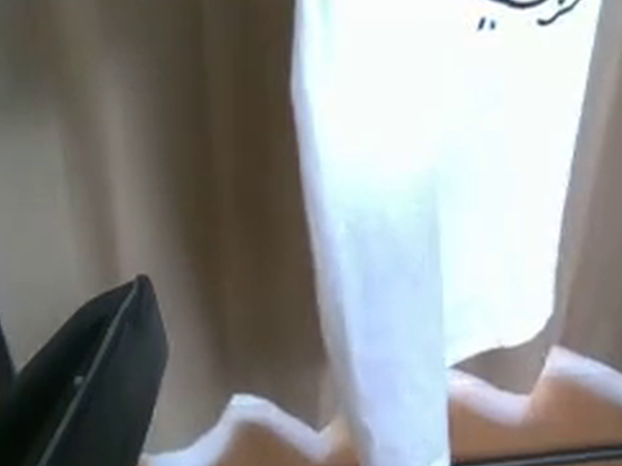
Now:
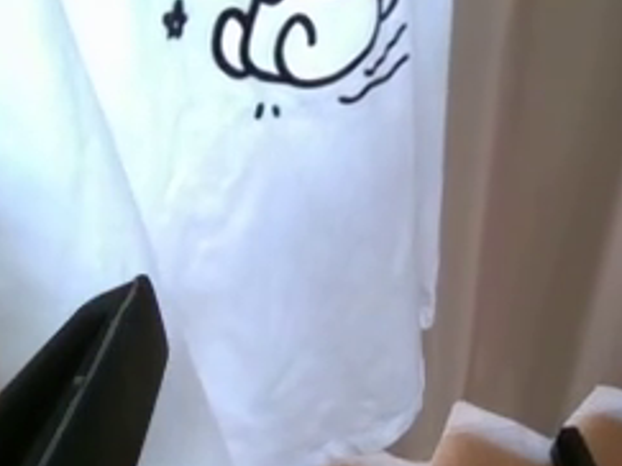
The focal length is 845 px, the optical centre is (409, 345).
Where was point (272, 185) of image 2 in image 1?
[479, 89]
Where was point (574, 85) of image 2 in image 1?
out of view
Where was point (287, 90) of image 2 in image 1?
[503, 9]
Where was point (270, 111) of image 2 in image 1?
[488, 24]
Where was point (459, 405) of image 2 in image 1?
[556, 350]
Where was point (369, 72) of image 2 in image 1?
[560, 2]
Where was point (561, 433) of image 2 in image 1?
out of view
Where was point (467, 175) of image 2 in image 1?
[586, 126]
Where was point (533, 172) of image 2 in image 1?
out of view
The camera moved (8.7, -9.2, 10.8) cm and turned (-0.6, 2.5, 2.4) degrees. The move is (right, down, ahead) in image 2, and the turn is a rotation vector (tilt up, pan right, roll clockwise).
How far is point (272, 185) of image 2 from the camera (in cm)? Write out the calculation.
In image 1: (479, 89)
Lens distortion: small
With the camera's turn undone = (479, 89) rotated by (0.6, -2.5, -2.4) degrees = (431, 78)
Disparity in x = 431 - 272 = 159 px
Pixels from centre = 431 - 409 = 22 px
Depth = (focal length * move right - pixels from centre * move ahead) / disparity = (845 * 8.7 - 22 * 10.8) / 159 = (7351.5 - 237.6) / 159 = 7113.9 / 159 = 44.7 cm
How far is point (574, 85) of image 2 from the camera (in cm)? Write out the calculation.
In image 1: out of view, so can't triangulate
Depth by eye ~ 73.7 cm
